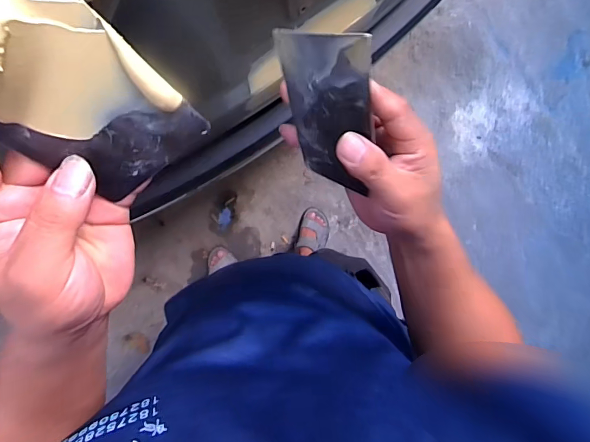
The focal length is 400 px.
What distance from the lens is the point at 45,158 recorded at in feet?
0.64

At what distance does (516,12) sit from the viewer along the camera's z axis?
4.985 ft

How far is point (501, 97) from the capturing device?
1.50 m

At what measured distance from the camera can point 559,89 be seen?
1521 millimetres

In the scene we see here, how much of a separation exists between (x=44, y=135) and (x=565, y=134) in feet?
5.82

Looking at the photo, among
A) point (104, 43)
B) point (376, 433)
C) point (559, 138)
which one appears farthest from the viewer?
point (559, 138)

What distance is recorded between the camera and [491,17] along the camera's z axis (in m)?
1.51

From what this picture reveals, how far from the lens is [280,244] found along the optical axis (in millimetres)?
1407

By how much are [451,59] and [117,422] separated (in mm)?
1592

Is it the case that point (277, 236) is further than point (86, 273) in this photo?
Yes

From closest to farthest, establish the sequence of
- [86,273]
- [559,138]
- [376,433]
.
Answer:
1. [86,273]
2. [376,433]
3. [559,138]

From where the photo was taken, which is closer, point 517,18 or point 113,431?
point 113,431

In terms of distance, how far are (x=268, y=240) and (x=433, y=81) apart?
854mm

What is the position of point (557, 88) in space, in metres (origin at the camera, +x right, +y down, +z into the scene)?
(1.004, -0.509, 1.519)

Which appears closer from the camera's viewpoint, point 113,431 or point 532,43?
point 113,431

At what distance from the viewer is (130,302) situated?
1355 mm

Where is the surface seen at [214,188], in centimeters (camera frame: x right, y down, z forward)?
(-27.3, -11.0, 134.7)

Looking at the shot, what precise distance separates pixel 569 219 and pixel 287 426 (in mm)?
1543

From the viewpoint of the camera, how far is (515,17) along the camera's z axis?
4.975ft

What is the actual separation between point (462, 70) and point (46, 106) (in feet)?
5.21

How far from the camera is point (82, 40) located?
0.16 meters

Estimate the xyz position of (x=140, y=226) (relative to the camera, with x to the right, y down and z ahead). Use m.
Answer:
(-0.534, 0.019, 1.374)

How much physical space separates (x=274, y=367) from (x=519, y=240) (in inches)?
54.21
